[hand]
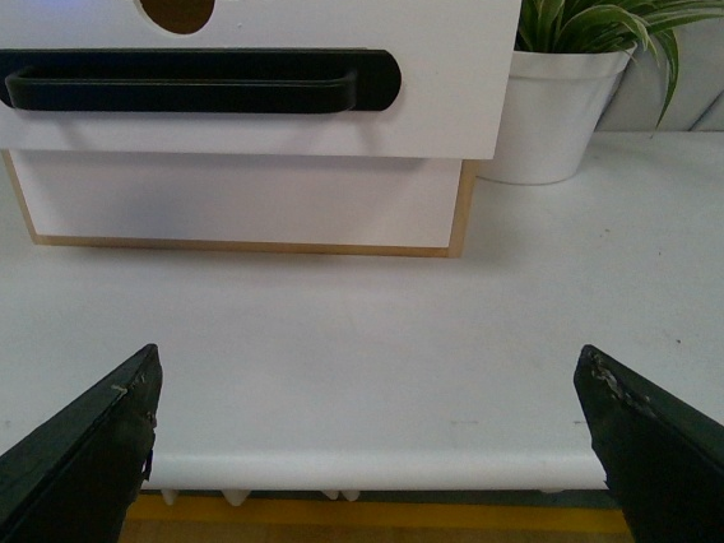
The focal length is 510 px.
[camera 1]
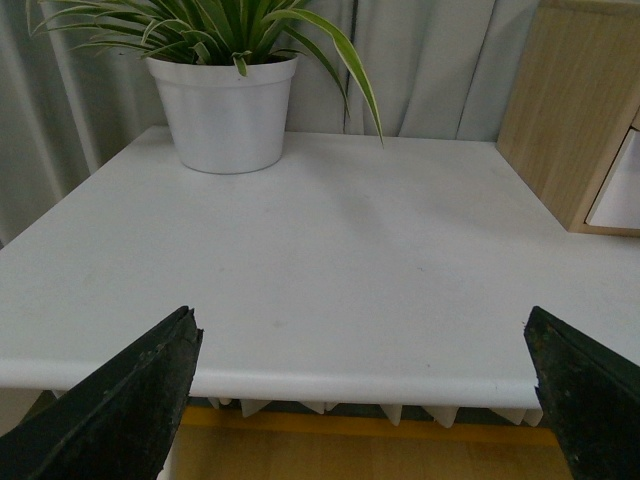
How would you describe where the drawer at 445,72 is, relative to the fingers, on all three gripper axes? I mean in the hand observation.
5.4 centimetres to the right, 1.8 centimetres up and 18.1 centimetres forward.

